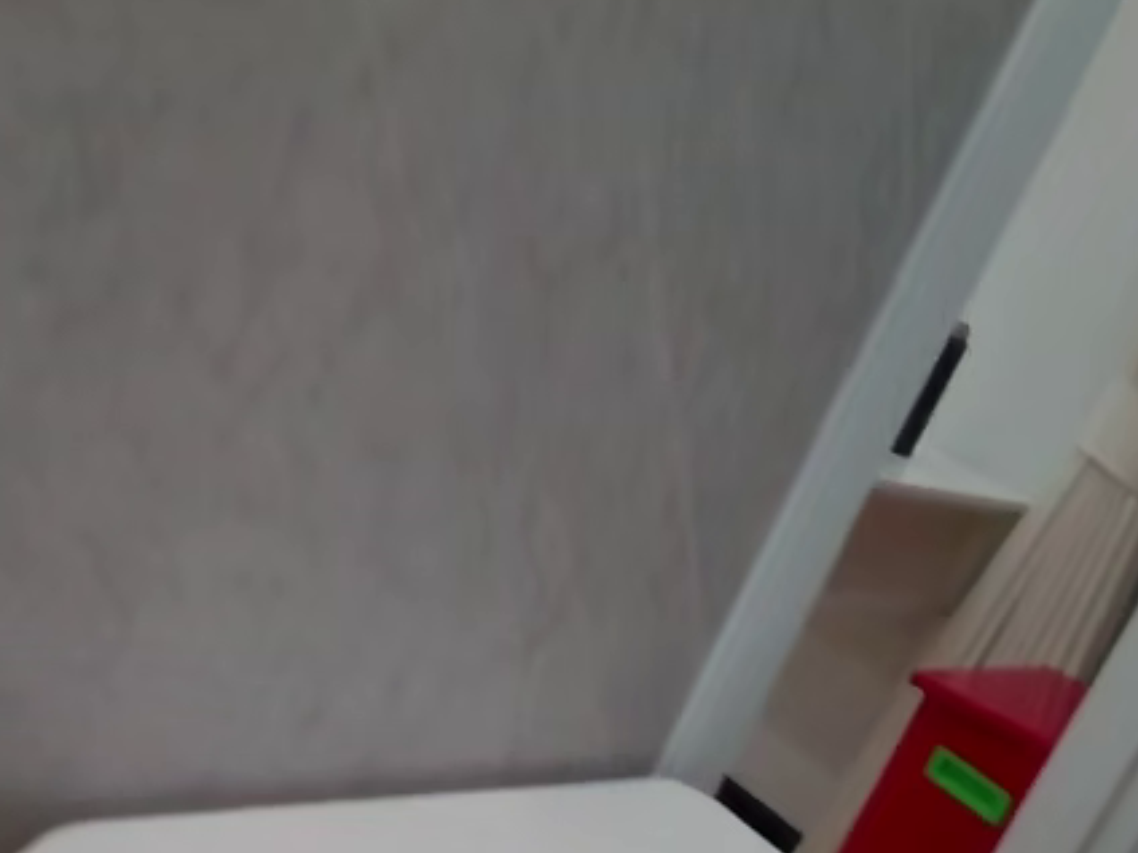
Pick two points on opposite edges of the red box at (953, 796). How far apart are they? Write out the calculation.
Real size ≈ 12.6 cm
Opposite edges: (888, 760), (1006, 825)
Size in the image = √((1006 - 888)² + (825 - 760)²) = 135 px
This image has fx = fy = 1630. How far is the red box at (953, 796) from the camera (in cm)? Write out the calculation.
Depth = focal length · real size / size in the image = 1630 · 12.6 / 135 = 152.1 cm
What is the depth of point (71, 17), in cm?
43.1
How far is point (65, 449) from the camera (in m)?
0.500
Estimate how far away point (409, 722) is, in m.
0.680
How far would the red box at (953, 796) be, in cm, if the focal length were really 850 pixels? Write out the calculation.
Depth = focal length · real size / size in the image = 850 · 12.6 / 135 = 79.3 cm
